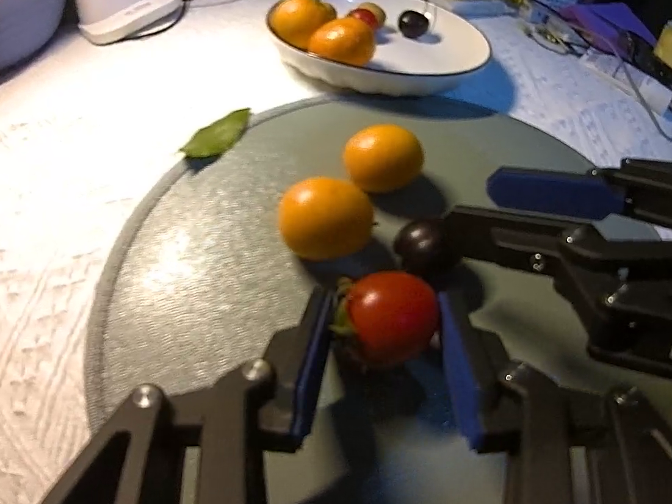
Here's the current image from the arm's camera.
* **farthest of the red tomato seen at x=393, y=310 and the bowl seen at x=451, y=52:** the bowl
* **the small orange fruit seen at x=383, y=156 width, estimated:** 0.04 m
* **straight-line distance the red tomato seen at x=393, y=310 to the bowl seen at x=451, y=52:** 0.26 m
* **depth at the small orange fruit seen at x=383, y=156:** 0.16 m
